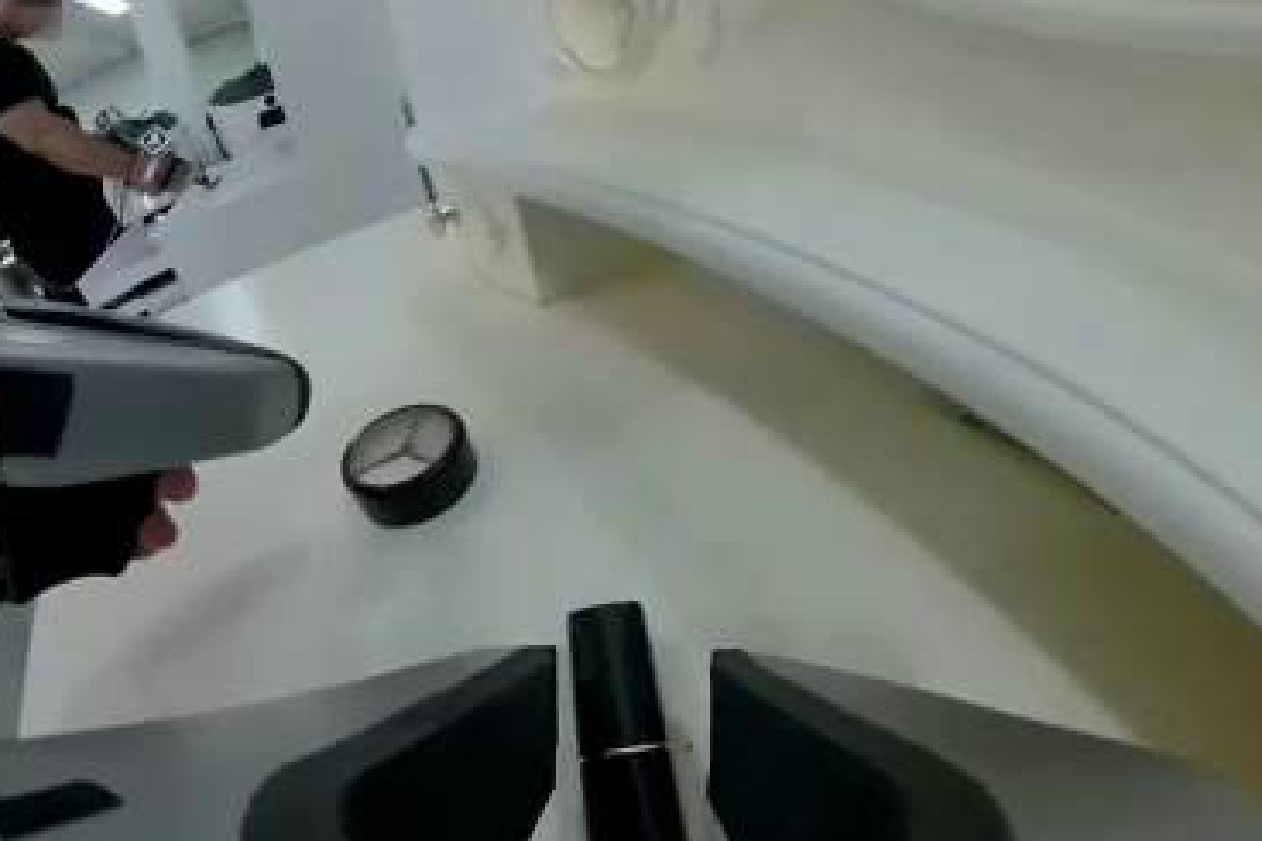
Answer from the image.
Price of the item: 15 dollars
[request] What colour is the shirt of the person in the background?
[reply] The person's shirt is black.
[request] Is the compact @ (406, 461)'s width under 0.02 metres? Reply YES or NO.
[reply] NO
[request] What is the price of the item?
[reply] 15 dollars
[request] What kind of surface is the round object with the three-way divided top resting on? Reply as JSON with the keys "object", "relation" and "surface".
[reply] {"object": "round object with a divided top", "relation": "on", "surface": "white tabletop"}
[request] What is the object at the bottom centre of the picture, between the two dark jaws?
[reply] It is a slim black tube with a thin gold band, like a cosmetic tube.
